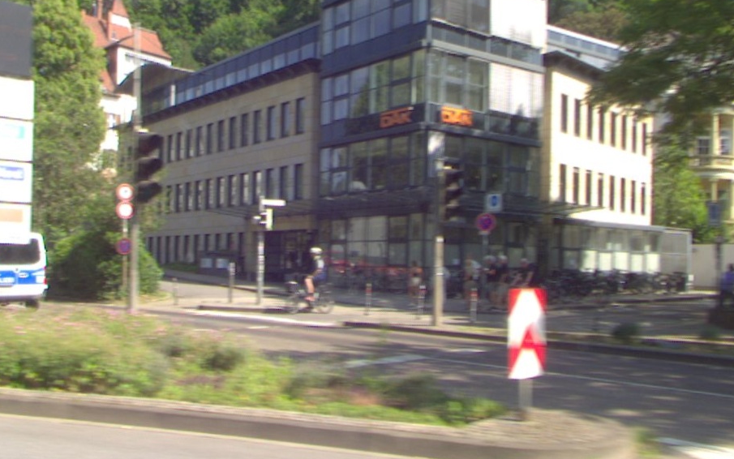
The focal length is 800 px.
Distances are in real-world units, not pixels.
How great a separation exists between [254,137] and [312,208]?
273 inches

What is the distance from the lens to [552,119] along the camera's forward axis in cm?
3988

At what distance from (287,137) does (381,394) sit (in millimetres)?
34732

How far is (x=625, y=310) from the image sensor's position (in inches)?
1163

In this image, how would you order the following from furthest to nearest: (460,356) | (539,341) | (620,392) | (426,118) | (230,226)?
(230,226) > (426,118) > (460,356) > (620,392) > (539,341)

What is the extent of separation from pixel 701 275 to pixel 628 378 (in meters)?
41.2

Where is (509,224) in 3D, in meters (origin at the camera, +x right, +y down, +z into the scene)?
(6.42, -0.22, 37.61)

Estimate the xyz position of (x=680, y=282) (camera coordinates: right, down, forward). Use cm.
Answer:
(1515, 251, 4099)

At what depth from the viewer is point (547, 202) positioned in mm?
39768

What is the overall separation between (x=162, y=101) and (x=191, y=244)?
522 inches

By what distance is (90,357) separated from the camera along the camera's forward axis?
322 inches

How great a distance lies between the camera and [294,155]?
42.0 metres

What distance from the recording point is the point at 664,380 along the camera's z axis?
454 inches

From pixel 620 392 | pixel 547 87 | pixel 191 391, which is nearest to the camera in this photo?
pixel 191 391

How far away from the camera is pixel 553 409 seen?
316 inches

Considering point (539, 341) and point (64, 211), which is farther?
point (64, 211)

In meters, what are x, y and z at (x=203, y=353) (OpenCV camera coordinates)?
(-2.15, 1.57, 10.23)

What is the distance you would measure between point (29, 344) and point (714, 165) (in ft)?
173

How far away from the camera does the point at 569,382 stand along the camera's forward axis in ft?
36.3

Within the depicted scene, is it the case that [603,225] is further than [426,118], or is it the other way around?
[603,225]

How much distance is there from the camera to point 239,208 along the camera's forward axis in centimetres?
4624

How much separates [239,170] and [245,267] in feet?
18.1

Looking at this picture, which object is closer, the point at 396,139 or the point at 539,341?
the point at 539,341
